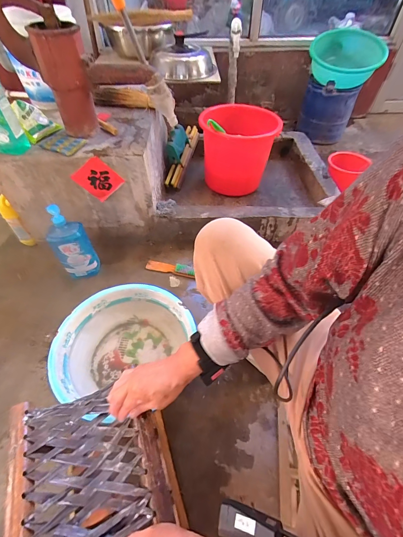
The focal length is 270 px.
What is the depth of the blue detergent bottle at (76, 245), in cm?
87.9
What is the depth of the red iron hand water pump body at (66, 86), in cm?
79.4
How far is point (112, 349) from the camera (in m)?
0.672
